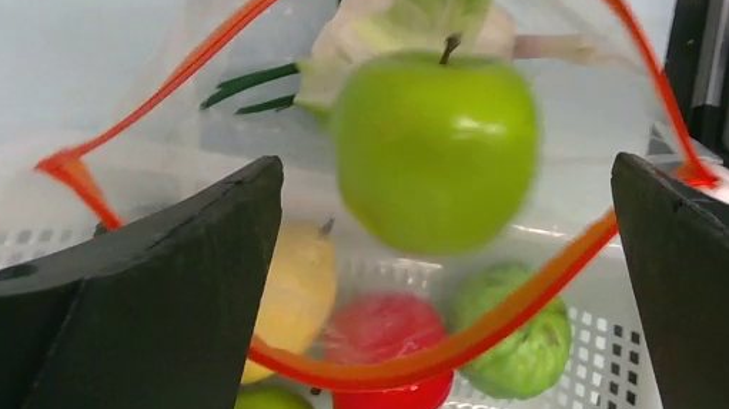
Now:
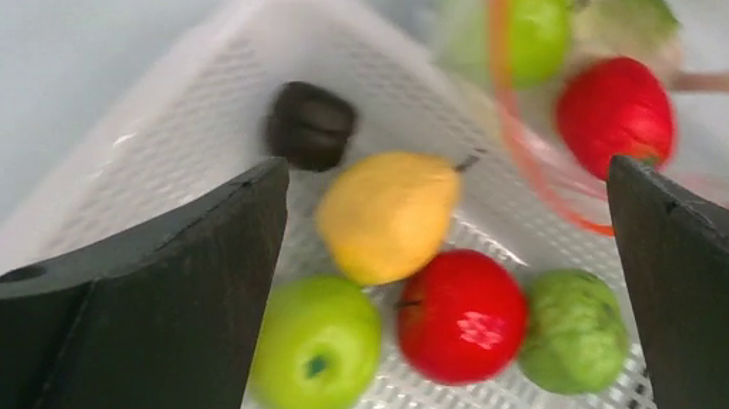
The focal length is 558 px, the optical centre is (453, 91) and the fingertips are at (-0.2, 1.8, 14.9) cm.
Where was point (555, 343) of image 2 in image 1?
[487, 373]
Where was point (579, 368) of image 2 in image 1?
[521, 384]
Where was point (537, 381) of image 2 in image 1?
[493, 397]
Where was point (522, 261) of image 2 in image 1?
[435, 264]
